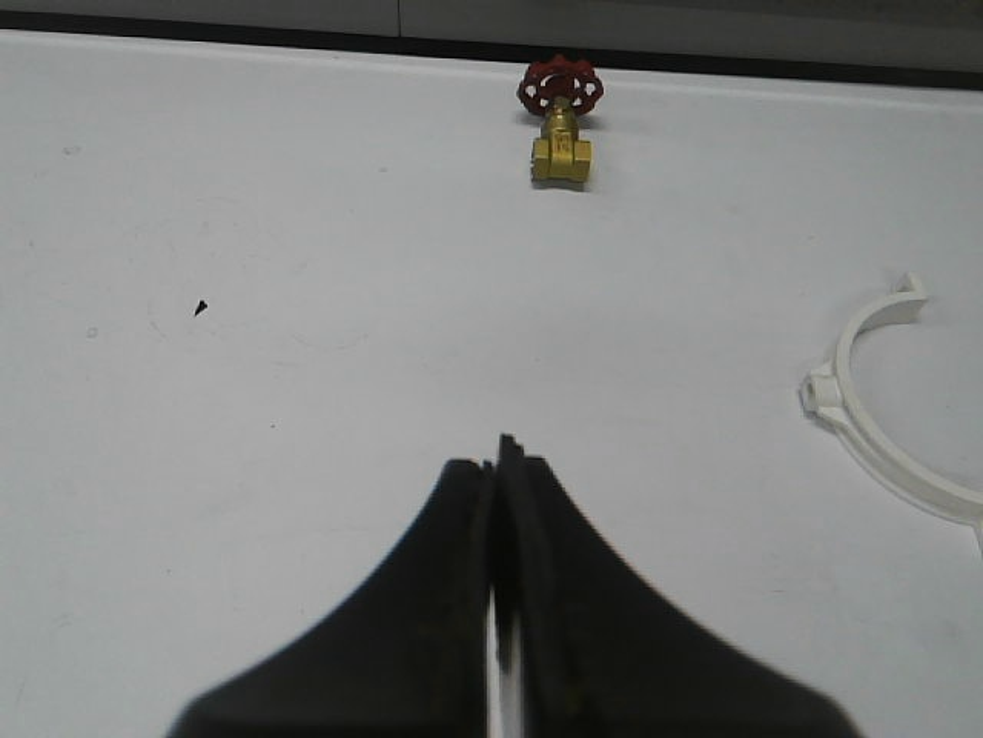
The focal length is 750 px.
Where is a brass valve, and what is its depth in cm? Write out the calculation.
Pixel: (561, 91)
Edge pixels: (554, 177), (562, 57)
Span in pixels = √((562 − 554)² + (177 − 57)²) = 120 px
Real span ≈ 7.5 cm
Depth = focal length × real span ÷ span in pixels = 750 × 7.5 ÷ 120 = 46.9 cm
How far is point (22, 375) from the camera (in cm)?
36.1
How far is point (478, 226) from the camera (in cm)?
43.8
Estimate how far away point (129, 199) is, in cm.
43.5
